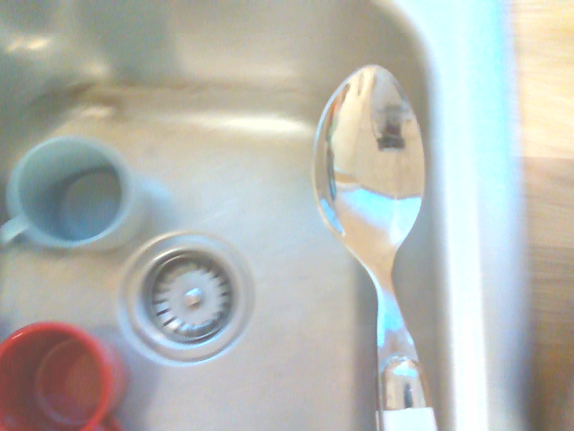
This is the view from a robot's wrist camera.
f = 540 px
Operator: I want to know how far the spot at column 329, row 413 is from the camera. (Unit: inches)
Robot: It's about 18.0 in away.
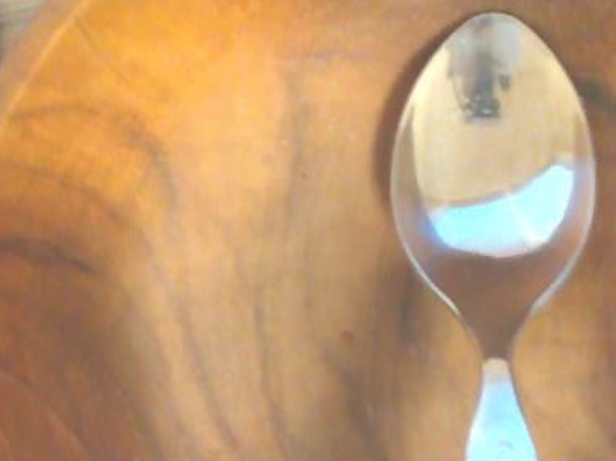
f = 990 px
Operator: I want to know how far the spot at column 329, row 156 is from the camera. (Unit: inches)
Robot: It's about 7.5 in away.
